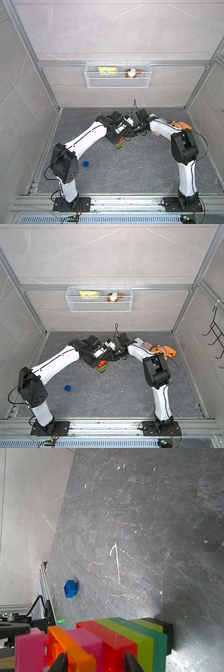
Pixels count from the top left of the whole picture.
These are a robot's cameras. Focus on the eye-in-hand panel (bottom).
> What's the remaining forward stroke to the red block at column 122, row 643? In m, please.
roughly 0.020 m
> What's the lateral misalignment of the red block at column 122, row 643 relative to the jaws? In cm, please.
1.8 cm right
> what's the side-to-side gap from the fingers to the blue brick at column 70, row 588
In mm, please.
72 mm left
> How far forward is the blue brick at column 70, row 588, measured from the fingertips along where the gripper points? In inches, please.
roughly 9.7 in
